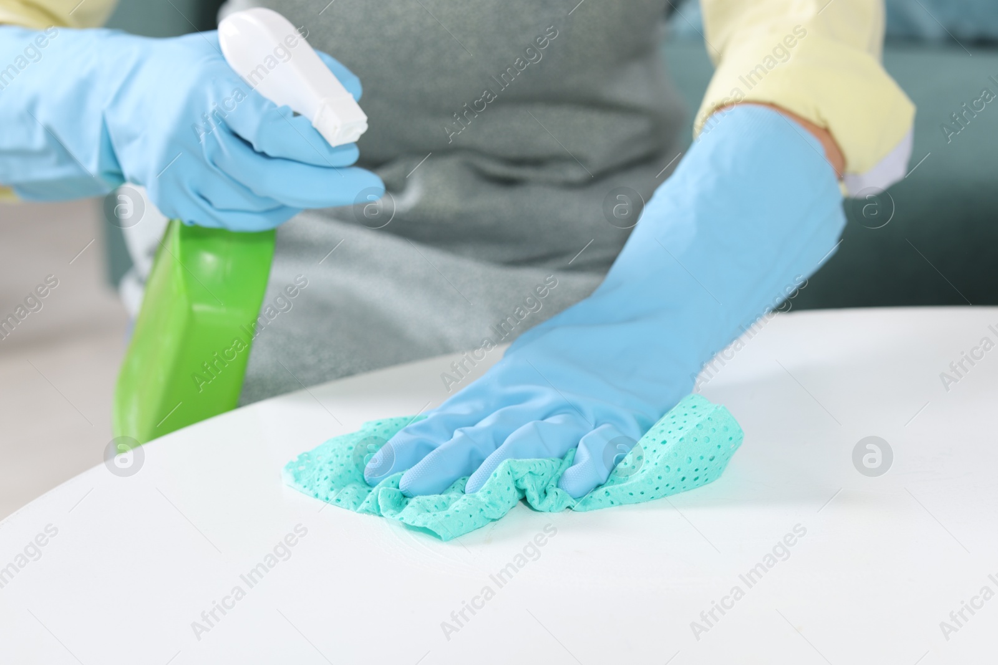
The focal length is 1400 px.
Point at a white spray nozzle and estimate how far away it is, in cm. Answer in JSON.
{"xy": [289, 73], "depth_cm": 65.6}
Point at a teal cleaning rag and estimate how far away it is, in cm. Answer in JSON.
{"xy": [511, 483], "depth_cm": 58.3}
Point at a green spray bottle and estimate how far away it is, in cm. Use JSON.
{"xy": [221, 262], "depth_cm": 69.1}
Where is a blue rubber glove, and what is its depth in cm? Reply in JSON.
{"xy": [644, 313], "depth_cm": 70.7}
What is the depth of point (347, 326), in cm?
82.4
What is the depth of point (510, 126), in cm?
90.8
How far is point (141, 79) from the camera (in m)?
0.71
